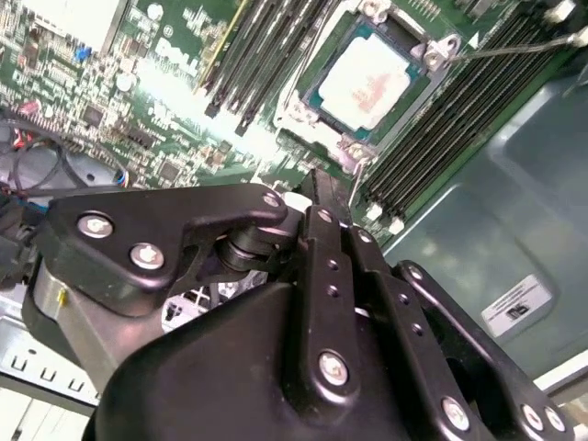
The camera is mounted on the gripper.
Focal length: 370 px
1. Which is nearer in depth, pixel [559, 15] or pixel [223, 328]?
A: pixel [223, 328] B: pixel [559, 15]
A: pixel [223, 328]
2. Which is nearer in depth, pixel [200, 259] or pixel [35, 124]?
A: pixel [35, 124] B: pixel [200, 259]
B: pixel [200, 259]
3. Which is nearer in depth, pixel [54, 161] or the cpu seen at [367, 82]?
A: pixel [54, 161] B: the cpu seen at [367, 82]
B: the cpu seen at [367, 82]
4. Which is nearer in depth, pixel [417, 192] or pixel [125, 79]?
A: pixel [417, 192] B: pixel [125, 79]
B: pixel [125, 79]
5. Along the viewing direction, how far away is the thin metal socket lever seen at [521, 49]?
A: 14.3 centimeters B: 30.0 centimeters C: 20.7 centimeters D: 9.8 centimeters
C: 20.7 centimeters
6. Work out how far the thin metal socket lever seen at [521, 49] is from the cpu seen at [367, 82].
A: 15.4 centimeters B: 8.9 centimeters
B: 8.9 centimeters
